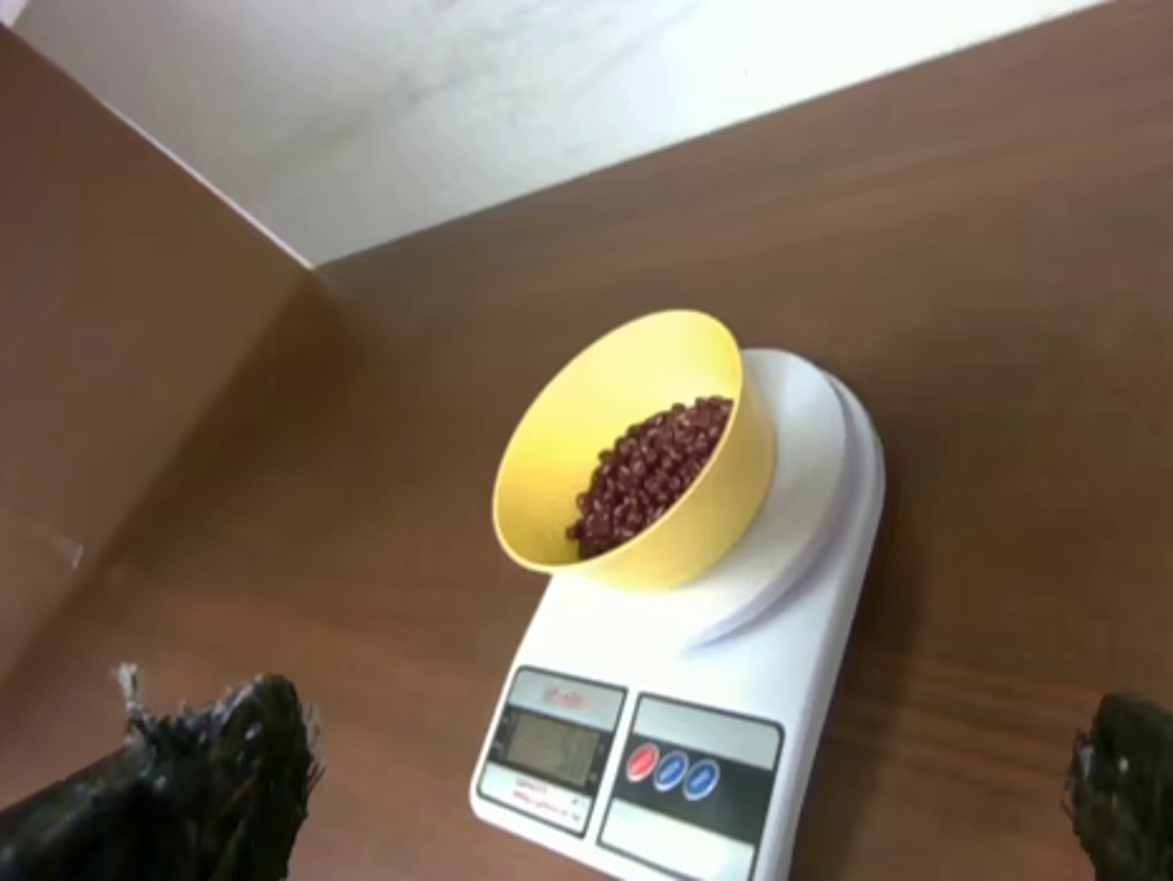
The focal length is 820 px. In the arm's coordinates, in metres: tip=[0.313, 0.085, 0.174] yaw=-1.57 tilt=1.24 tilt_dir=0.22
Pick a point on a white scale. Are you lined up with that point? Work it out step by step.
White scale: at (668, 690)
Going straight down, the gripper lands: below the picture
Error right in the picture ≈ -0.118 m
Error up in the picture ≈ 0.099 m
Picture right, in the arm's axes = (cos(yaw), sin(yaw)) = (cos(-1.57), sin(-1.57)) = (0.001, -1.000)
Picture up, in the arm's axes = (-sin(yaw), cos(yaw)) = (1.000, 0.001)
Move = error right × picture right + error up × picture up = -0.118 × (0.001, -1.000) + 0.099 × (1.000, 0.001) = (0.099, 0.118) m
Target = tip + move = (0.313, 0.085) + (0.099, 0.118) = (0.412, 0.203) m
Distance to move = √(0.099² + 0.118²) = 0.154 m
Lined up (within 0.02 m)? 0.154 ≥ 0.02, so no
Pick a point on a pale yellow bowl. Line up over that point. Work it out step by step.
Pale yellow bowl: at (663, 363)
Going straight down, the gripper lands: below the picture
Error right in the picture ≈ -0.096 m
Error up in the picture ≈ 0.227 m
Picture right, in the arm's axes = (cos(yaw), sin(yaw)) = (cos(-1.57), sin(-1.57)) = (0.001, -1.000)
Picture up, in the arm's axes = (-sin(yaw), cos(yaw)) = (1.000, 0.001)
Move = error right × picture right + error up × picture up = -0.096 × (0.001, -1.000) + 0.227 × (1.000, 0.001) = (0.227, 0.096) m
Target = tip + move = (0.313, 0.085) + (0.227, 0.096) = (0.540, 0.181) m
Distance to move = √(0.227² + 0.096²) = 0.246 m
Lined up before moving (within 0.02 m)? 0.246 ≥ 0.02, so no
